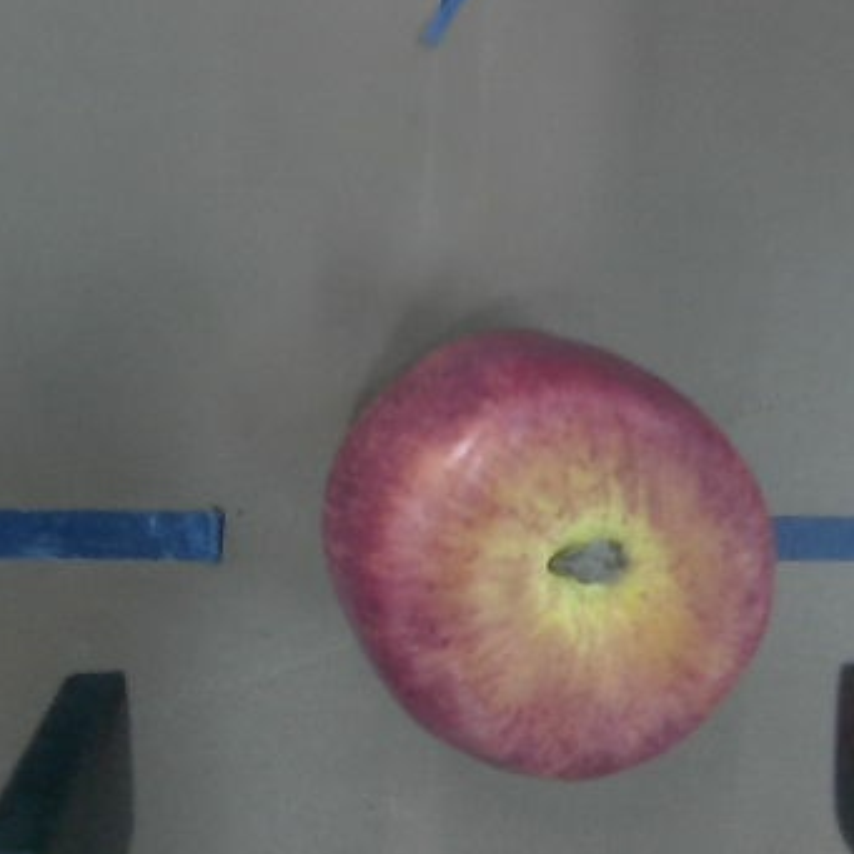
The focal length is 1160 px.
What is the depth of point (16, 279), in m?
0.232
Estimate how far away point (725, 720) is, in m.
0.266
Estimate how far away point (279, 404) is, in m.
0.243
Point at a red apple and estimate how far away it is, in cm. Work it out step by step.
Location: (547, 534)
Edges: (398, 699), (692, 405)
Size in the image = √((692 - 398)² + (699 - 405)²) = 416 px
Physical size ≈ 7.2 cm
Depth = focal length · physical size / size in the image = 1160 · 7.2 / 416 = 20.1 cm
